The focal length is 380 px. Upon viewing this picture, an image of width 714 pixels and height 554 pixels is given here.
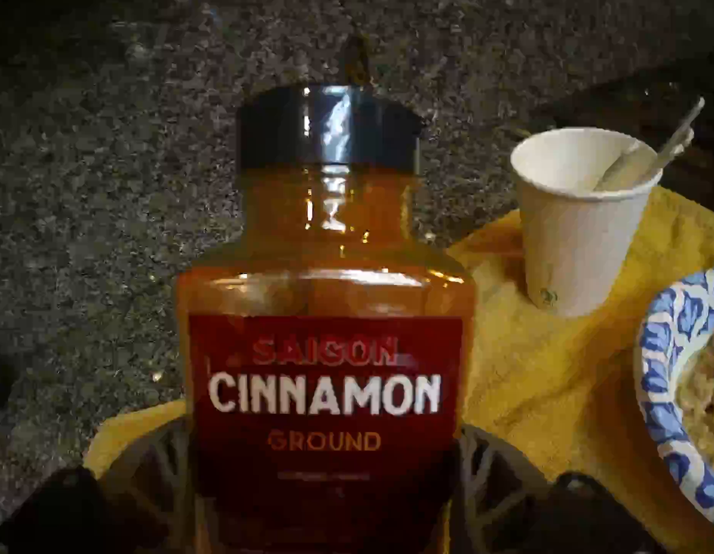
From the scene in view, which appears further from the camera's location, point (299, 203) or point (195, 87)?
point (195, 87)

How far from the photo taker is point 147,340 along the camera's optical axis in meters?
0.367

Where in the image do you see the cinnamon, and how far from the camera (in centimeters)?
[327, 386], 8.5 centimeters

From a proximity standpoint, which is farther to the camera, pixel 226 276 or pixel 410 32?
pixel 410 32

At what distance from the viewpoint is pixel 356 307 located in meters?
0.084

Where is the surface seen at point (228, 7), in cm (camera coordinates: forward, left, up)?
(34.3, 12.3, 26.9)

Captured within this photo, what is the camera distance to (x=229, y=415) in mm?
84

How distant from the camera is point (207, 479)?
86 millimetres

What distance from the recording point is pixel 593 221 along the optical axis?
196mm

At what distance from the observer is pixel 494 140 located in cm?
51.4

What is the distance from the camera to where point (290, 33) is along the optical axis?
38.1 centimetres

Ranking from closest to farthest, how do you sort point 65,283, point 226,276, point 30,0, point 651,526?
point 226,276
point 651,526
point 30,0
point 65,283

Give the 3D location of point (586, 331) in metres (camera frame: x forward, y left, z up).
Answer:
(0.247, -0.156, -0.035)

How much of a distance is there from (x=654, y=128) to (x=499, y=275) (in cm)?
32.1

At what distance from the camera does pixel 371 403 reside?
87 mm

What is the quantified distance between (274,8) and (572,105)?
0.389 metres

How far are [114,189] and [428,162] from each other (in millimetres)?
384
